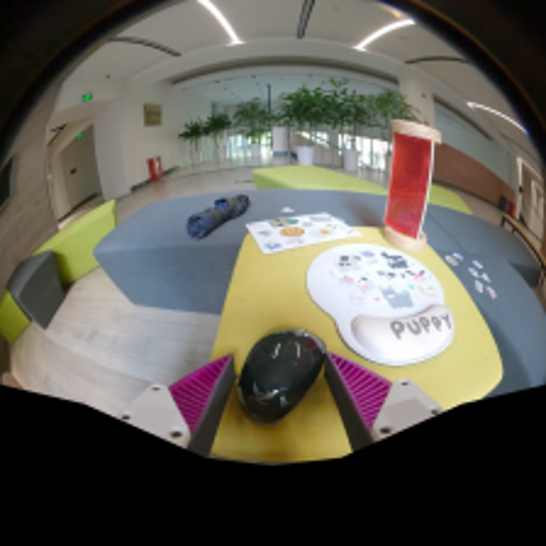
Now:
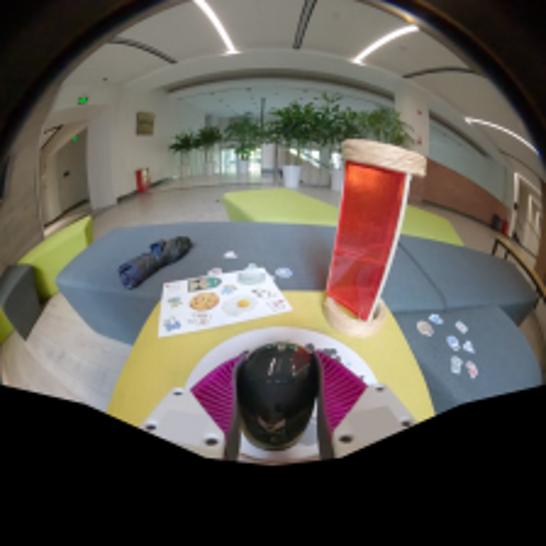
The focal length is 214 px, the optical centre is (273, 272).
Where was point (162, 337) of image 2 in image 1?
[267, 254]
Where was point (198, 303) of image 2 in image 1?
[287, 232]
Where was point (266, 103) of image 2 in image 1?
[272, 89]
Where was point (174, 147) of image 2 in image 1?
[183, 135]
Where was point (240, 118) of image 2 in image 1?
[247, 104]
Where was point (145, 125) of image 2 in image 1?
[152, 116]
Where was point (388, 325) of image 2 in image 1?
[428, 248]
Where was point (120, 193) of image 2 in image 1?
[133, 183]
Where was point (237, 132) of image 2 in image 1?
[246, 118]
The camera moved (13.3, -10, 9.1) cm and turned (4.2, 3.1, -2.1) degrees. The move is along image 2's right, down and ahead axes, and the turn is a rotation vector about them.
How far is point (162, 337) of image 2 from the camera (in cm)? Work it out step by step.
Same point in image 1: (267, 254)
Lens distortion: too large to triangulate
Depth by eye ≈ 27.4 cm
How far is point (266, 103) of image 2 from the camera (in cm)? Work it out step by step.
Same point in image 1: (272, 89)
Lens distortion: too large to triangulate
Depth by eye ≈ 468.5 cm
